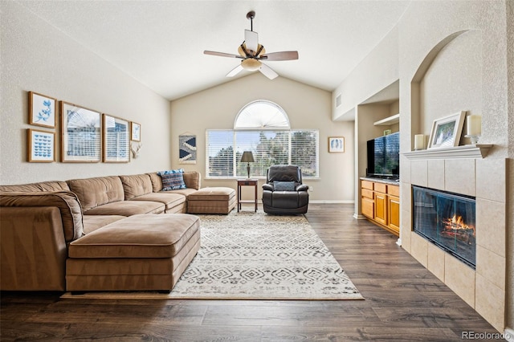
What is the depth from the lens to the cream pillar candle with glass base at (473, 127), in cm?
185.3
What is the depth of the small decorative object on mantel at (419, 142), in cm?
272.5
